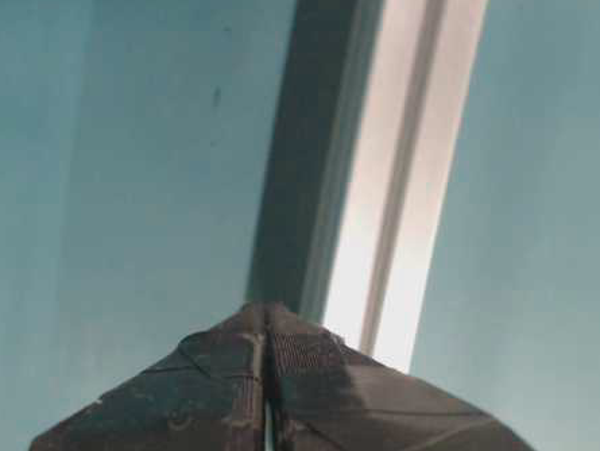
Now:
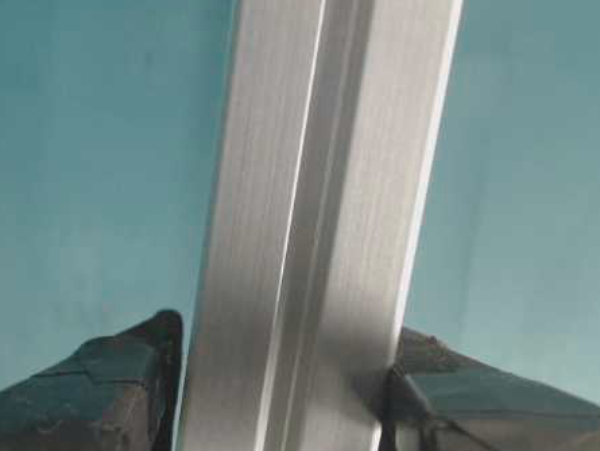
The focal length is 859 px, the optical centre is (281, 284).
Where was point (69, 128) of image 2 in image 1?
[55, 194]
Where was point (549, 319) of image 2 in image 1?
out of view
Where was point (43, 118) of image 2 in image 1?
[15, 179]
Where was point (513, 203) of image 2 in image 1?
out of view
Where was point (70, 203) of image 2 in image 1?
[60, 307]
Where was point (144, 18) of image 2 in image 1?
[168, 21]
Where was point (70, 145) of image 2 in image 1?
[58, 219]
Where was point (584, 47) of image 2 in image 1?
out of view
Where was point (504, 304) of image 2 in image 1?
out of view
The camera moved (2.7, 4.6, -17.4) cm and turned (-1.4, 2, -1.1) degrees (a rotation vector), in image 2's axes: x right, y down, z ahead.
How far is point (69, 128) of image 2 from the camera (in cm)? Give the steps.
In image 1: (55, 194)
Lens distortion: small
Corrected for the turn = (55, 194) rotated by (1.4, -2, 1.1) degrees = (24, 167)
Parallax in x = 24 − 69 = -45 px
Pixels from centre = 24 − 281 = -257 px
Depth = (focal length × move right − pixels from centre × move ahead) ÷ parallax = (859 × 2.7 − (-257) × (-17.4)) ÷ (-45) = (2319.3 − 4471.8) ÷ (-45) = -2152.5 ÷ (-45) = 47.8 cm
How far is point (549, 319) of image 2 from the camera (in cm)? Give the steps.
In image 1: out of view, so can't triangulate
Depth ≈ 52.7 cm
